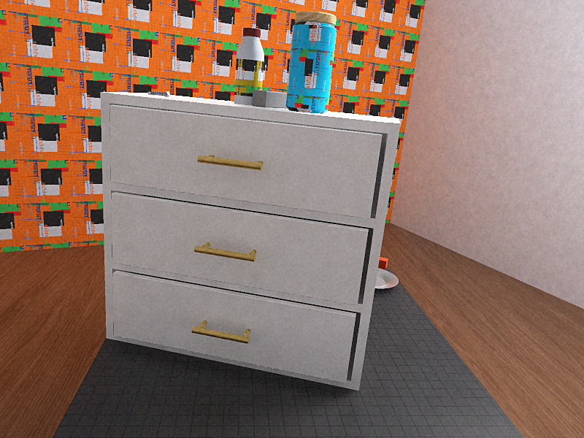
Need depth of the bottle located at x=249, y=66 from the camera.
[a] 39.9 centimeters
[b] 285.2 centimeters
[c] 148.1 centimeters
[d] 76.9 centimeters
[d]
How far does the block located at x=269, y=99 lie from the point of view of this shot?
[a] 76.3 centimeters
[b] 120.7 centimeters
[c] 191.1 centimeters
[a]
depth of point x=547, y=391
[a] 231.3 centimeters
[b] 448.1 centimeters
[a]
checking depth order, point x=434, y=328 or the jar located at x=311, y=62 nearer the camera?
[a] point x=434, y=328
[b] the jar located at x=311, y=62
[b]
